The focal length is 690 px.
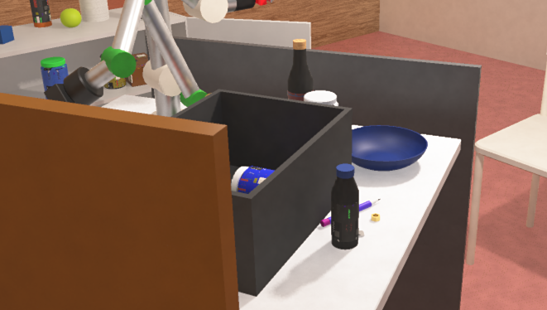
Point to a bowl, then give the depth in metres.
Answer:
[386,147], 1.530 metres

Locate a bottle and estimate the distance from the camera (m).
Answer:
(344,209), 1.138 m

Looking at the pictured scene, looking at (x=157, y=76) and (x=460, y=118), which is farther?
(x=460, y=118)

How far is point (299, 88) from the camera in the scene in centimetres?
155.5

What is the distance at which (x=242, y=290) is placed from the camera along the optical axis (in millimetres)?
1069

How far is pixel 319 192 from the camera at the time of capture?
122.9 cm

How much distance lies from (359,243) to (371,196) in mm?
177

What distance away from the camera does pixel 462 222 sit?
5.976 ft

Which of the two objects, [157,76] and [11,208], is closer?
[11,208]

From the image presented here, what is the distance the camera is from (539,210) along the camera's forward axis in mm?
2733

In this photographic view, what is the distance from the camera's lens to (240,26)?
7.387ft

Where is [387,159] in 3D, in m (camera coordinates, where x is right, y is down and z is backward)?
(0.249, 0.010, -1.484)

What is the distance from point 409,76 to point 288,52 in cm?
33.5

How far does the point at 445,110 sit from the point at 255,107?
0.569 meters

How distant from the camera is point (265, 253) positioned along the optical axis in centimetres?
106.3

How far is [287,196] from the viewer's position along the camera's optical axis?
110.4 cm

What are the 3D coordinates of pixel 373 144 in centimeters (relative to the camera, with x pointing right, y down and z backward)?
(22.6, -2.3, -153.9)

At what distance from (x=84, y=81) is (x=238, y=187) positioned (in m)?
0.380

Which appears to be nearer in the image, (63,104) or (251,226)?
(63,104)
